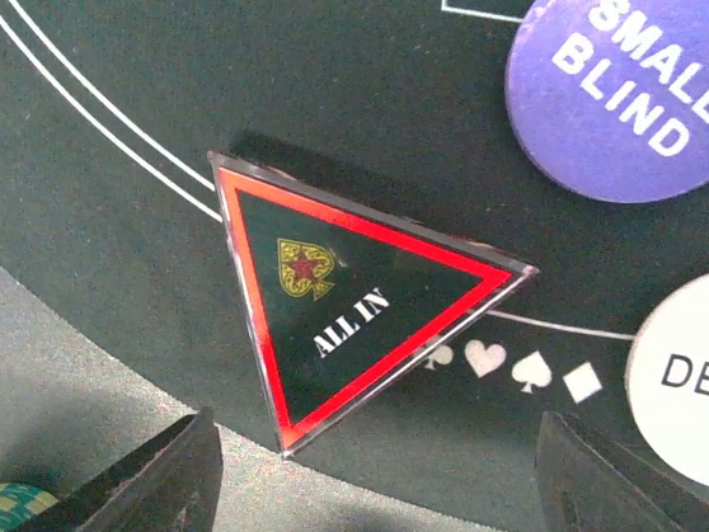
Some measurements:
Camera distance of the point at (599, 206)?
Close to 98 millimetres.

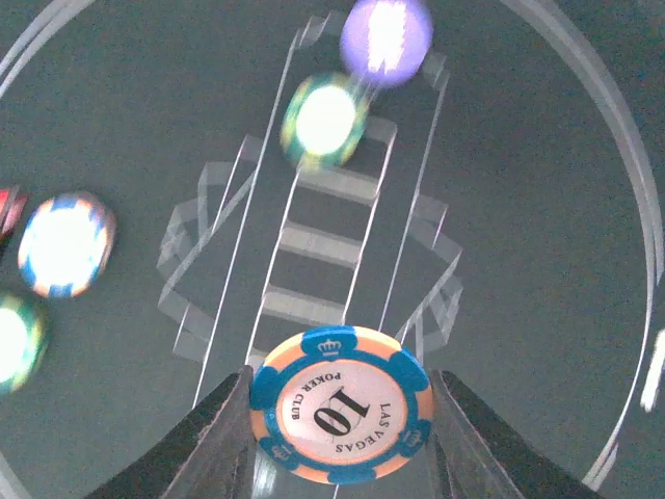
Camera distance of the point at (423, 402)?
Close to 83 millimetres.

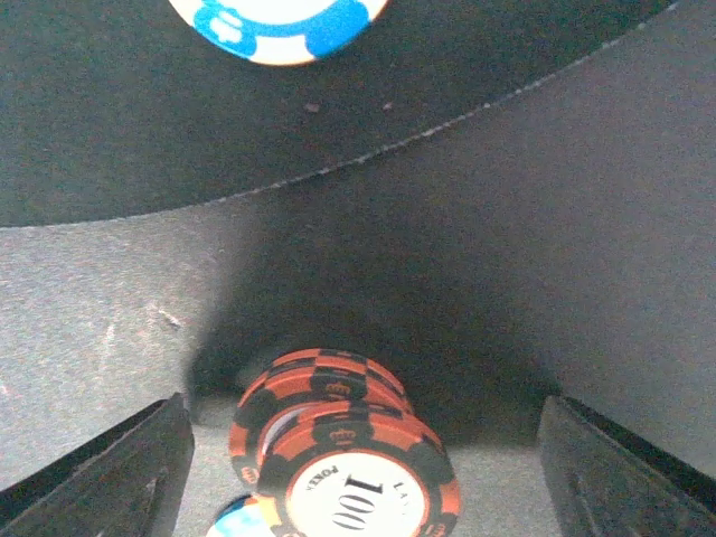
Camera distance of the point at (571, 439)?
Close to 81 millimetres.

